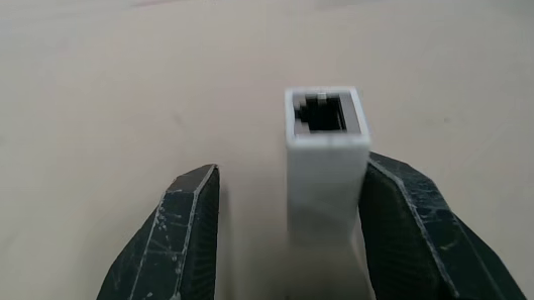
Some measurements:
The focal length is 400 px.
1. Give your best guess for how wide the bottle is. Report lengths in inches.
This photo doesn't show any bottle.
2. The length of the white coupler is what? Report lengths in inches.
1.5 inches
